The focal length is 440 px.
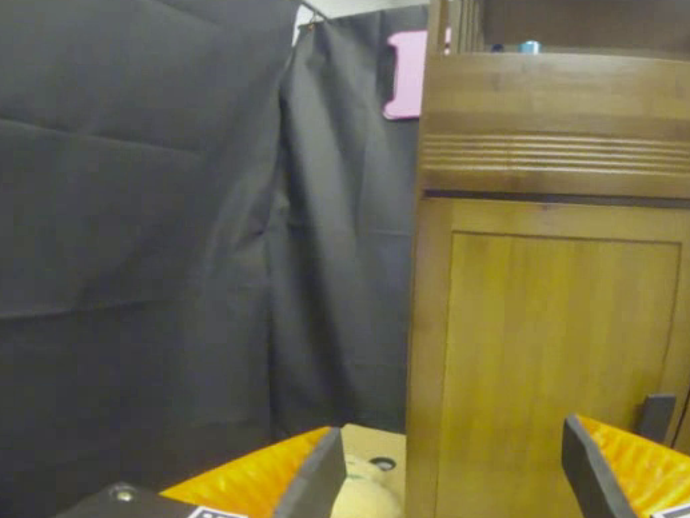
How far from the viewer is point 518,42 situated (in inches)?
27.71

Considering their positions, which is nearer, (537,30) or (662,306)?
(662,306)

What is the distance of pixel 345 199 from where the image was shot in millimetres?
1305

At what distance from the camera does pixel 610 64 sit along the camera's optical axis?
1.051ft

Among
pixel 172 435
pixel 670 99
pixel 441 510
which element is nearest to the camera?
pixel 670 99

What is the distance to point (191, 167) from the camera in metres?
1.121

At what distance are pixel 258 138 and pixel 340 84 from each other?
1.184 feet

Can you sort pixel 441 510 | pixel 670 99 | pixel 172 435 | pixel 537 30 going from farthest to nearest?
pixel 172 435 → pixel 537 30 → pixel 441 510 → pixel 670 99

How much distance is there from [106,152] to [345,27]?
3.458 ft

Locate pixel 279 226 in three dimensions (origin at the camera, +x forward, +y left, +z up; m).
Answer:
(1.333, 0.208, 0.112)

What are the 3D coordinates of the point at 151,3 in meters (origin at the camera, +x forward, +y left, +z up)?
(0.937, 0.620, 0.787)

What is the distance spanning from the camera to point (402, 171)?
124.4 centimetres

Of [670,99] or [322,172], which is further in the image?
[322,172]

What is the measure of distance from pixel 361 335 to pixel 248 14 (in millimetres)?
1283

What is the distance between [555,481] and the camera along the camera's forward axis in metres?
0.403

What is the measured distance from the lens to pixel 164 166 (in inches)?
41.28

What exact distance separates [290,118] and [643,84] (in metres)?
1.227

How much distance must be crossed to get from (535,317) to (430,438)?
21.2 centimetres

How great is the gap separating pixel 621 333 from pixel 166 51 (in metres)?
1.276

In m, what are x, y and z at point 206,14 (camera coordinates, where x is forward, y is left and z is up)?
(1.110, 0.498, 0.849)

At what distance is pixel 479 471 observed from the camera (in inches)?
17.45

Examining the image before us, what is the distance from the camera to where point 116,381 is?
2.991 ft

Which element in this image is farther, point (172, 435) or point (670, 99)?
point (172, 435)
